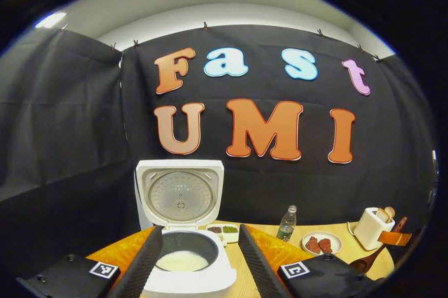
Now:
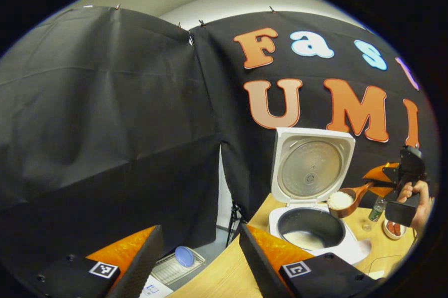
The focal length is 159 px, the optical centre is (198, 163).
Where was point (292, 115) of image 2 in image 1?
[193, 140]
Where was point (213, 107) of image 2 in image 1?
[126, 132]
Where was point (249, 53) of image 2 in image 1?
[162, 77]
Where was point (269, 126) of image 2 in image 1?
[173, 151]
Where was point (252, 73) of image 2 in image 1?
[162, 98]
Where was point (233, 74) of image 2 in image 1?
[148, 99]
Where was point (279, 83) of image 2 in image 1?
[183, 108]
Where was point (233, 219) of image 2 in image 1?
hidden
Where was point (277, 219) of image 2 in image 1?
hidden
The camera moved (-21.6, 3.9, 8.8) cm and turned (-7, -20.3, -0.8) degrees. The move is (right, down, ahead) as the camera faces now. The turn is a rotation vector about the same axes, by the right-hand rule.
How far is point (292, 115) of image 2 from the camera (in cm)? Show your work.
Match in image 1: (193, 140)
Lens distortion: too large to triangulate
Depth by eye: about 68.6 cm
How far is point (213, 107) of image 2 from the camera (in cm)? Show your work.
Match in image 1: (126, 132)
Lens distortion: too large to triangulate
Depth by eye: about 97.5 cm
